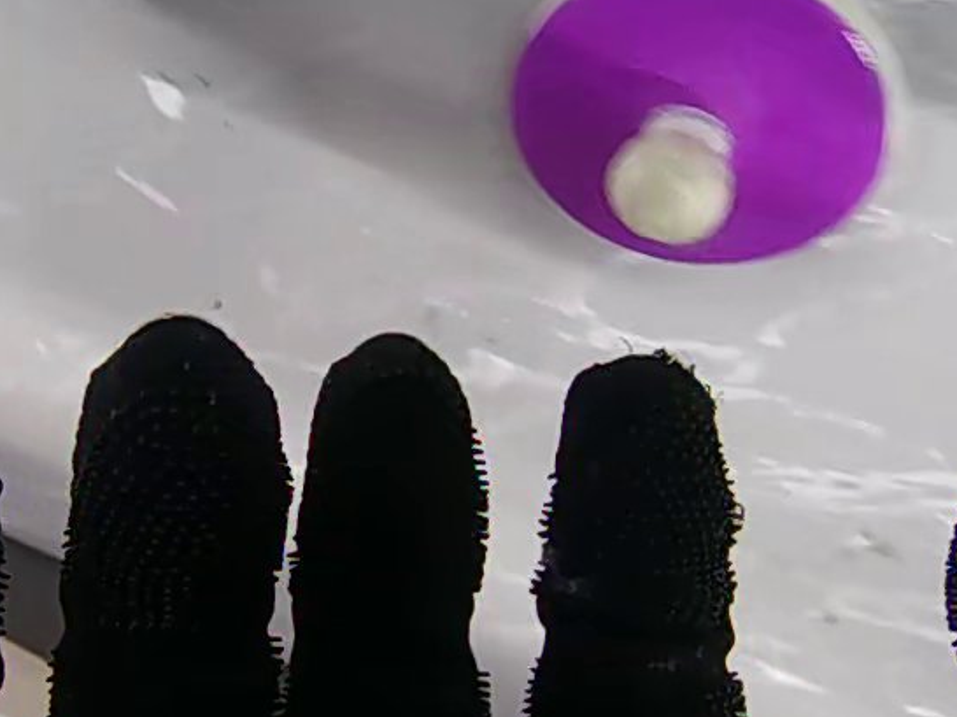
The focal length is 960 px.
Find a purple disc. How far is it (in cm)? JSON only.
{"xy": [682, 34], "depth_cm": 10.0}
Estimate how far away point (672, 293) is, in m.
0.138
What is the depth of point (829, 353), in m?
0.135
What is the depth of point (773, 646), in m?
0.224
